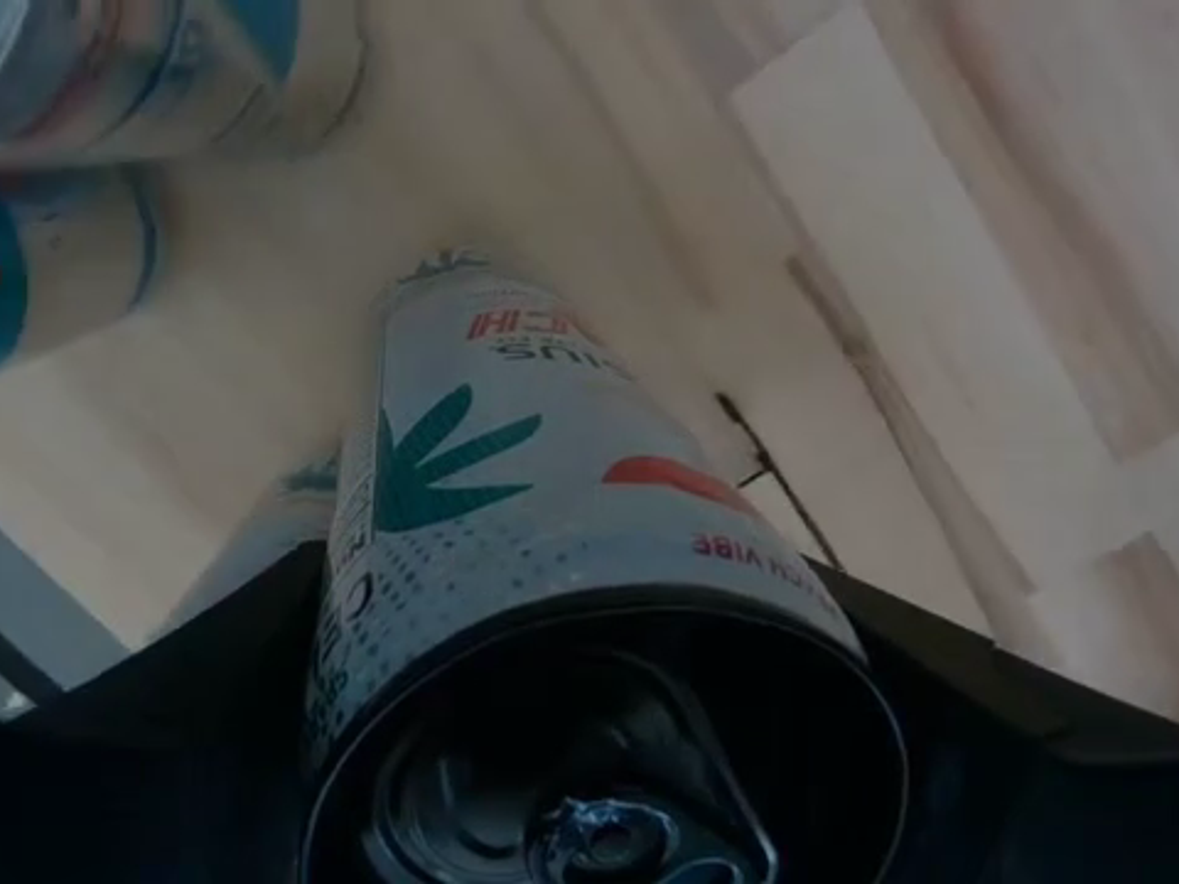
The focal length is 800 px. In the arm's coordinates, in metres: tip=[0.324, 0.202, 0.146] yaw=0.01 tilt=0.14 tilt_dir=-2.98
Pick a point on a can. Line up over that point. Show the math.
Can: at (546, 536)
Going straight down, the gripper lands at: (572, 588)
Gap right in the picture ≈ -0.001 m
Gap up in the picture ≈ 0.024 m
Picture right, in the arm's axes = (cos(yaw), sin(yaw)) = (cos(0.01), sin(0.01)) = (1.000, 0.010)
Picture up, in the arm's axes = (-sin(yaw), cos(yaw)) = (-0.010, 1.000)
Move = gap right × picture right + gap up × picture up = -0.001 × (1.000, 0.010) + 0.024 × (-0.010, 1.000) = (-0.001, 0.024) m
Target = tip + move = (0.324, 0.202) + (-0.001, 0.024) = (0.323, 0.226) m
Length of the move = √((-0.001)² + 0.024²) = 0.024 m
Already lined up (within 0.02 m)? 0.024 ≥ 0.02, so no
